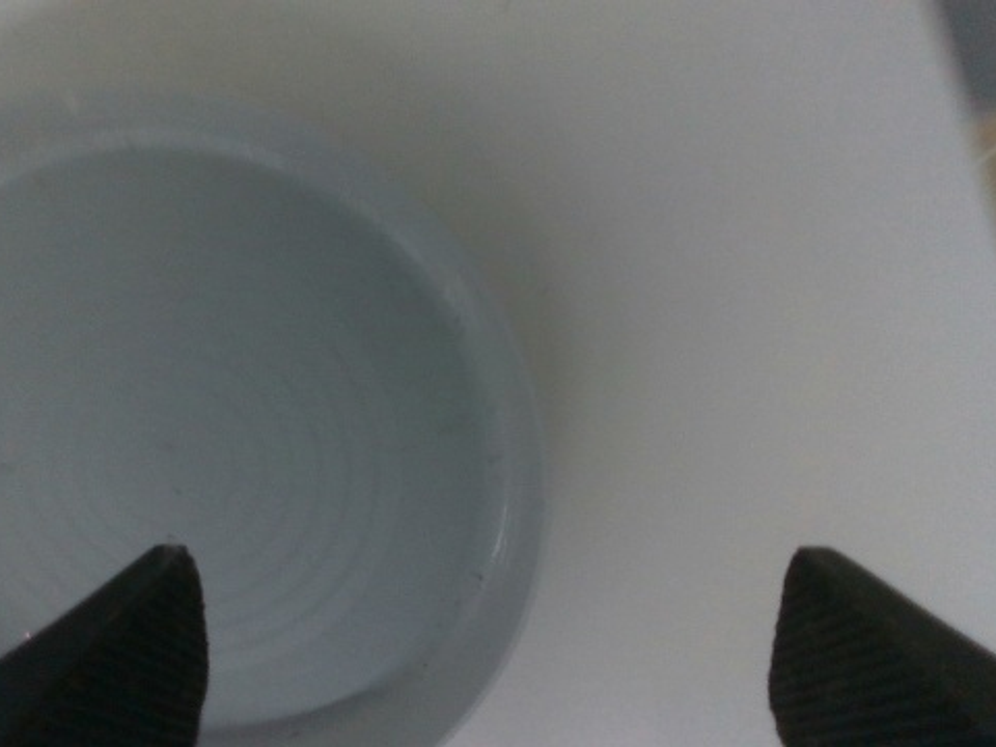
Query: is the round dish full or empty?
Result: looks empty
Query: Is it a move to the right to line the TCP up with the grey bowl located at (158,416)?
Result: no
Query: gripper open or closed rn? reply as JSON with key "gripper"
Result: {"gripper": "open"}
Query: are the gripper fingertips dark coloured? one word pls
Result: Yes
